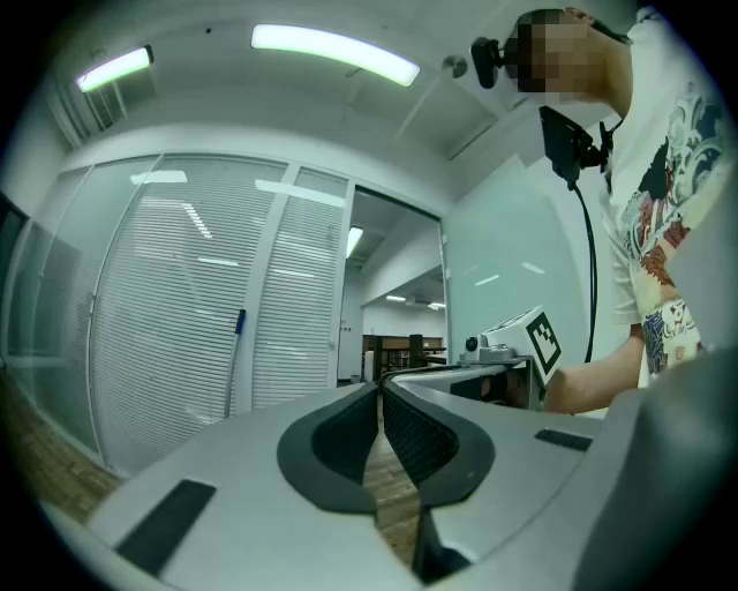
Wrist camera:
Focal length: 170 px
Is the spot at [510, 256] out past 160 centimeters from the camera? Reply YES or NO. NO
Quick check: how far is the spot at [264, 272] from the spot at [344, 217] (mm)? 668
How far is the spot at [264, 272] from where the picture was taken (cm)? 91.4
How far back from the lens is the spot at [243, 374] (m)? 0.768
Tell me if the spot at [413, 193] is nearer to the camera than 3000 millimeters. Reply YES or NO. YES
